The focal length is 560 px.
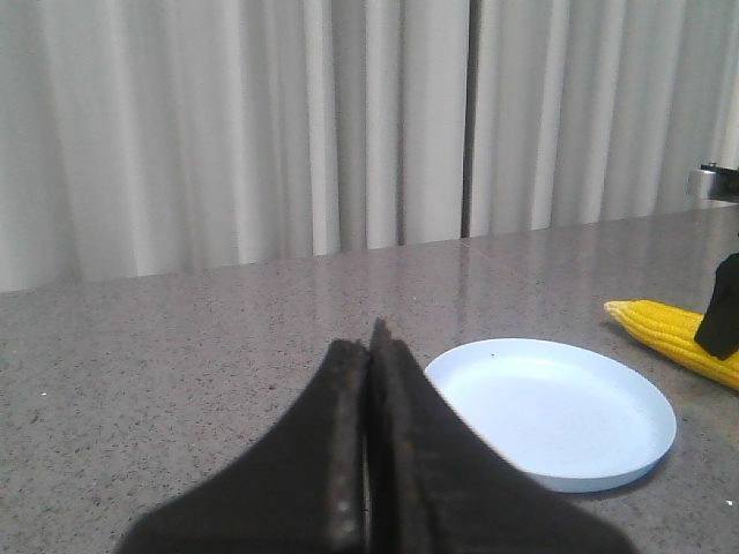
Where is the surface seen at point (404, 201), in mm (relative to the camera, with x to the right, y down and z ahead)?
(54, -79, 892)

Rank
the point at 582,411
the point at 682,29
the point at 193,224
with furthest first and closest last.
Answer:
the point at 682,29 → the point at 193,224 → the point at 582,411

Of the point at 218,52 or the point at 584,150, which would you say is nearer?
the point at 218,52

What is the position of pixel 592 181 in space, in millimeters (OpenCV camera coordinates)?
(378, -118, 968)

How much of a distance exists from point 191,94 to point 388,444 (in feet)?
2.368

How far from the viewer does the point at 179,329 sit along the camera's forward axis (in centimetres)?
59.7

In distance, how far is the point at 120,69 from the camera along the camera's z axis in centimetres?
67.5

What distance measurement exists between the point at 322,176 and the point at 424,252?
187 millimetres

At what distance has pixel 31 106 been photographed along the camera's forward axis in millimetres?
676

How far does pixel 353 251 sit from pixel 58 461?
51.6cm

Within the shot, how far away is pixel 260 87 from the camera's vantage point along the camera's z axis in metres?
0.745

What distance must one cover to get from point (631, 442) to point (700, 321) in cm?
16.3

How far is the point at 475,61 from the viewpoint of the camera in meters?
0.841

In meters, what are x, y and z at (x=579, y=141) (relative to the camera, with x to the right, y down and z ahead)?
(0.347, -0.183, 0.947)

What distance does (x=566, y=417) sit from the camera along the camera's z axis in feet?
1.421

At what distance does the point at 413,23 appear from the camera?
80.3cm

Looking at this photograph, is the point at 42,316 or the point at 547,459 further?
the point at 42,316

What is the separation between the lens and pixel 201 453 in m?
0.405

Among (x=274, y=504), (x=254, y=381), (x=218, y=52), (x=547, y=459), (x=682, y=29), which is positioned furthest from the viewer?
(x=682, y=29)

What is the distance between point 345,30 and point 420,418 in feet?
2.507

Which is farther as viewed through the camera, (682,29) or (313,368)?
(682,29)

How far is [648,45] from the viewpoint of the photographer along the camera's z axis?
0.926 m

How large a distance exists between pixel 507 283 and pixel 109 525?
510 mm
